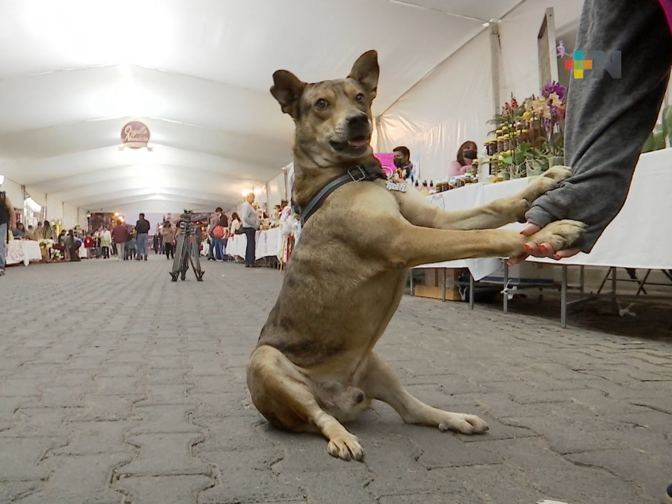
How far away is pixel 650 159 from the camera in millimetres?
4074

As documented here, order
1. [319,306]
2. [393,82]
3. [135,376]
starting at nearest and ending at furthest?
1. [319,306]
2. [135,376]
3. [393,82]

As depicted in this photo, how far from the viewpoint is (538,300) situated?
781cm

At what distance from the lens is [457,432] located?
2395 mm

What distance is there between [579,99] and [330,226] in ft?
3.50

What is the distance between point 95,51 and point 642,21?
1252 centimetres

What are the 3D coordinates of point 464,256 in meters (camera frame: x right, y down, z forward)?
(0.47, 0.02, 2.11)

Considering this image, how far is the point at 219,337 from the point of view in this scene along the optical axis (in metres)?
5.02

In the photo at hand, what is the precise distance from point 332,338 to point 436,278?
5770 millimetres

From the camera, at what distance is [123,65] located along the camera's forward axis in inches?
513

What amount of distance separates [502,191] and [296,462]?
13.2 ft

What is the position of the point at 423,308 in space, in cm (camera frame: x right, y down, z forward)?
(103, 67, 684)

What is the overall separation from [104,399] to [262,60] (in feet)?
31.7

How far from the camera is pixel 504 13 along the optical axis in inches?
338

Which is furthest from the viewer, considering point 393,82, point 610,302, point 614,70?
point 393,82

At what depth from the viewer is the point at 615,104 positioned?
1574 millimetres

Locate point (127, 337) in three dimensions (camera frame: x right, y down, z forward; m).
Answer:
(-1.79, 0.73, 4.96)

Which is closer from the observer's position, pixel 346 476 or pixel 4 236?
pixel 346 476

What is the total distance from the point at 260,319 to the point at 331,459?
4.09 metres

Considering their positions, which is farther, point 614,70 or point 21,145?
point 21,145

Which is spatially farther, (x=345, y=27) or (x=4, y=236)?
(x=4, y=236)

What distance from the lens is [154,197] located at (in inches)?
1640

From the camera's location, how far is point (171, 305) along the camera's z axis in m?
7.49
